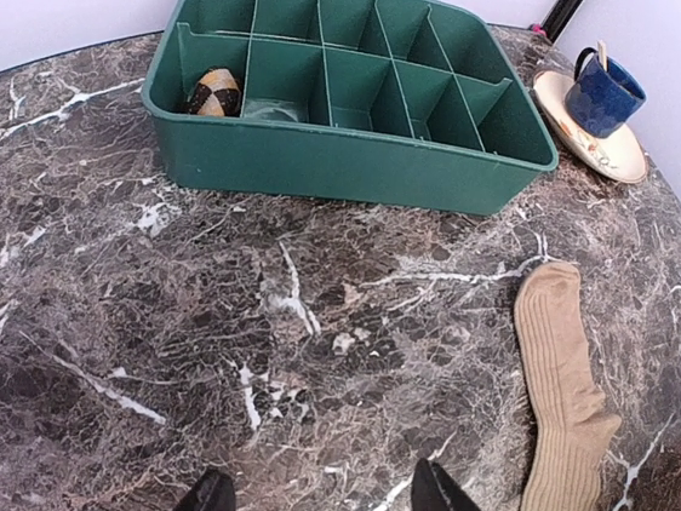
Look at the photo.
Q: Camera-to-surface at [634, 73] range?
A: About 57.4 cm.
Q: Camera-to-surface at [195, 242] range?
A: About 27.5 cm.
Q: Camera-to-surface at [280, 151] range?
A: About 25.7 cm.
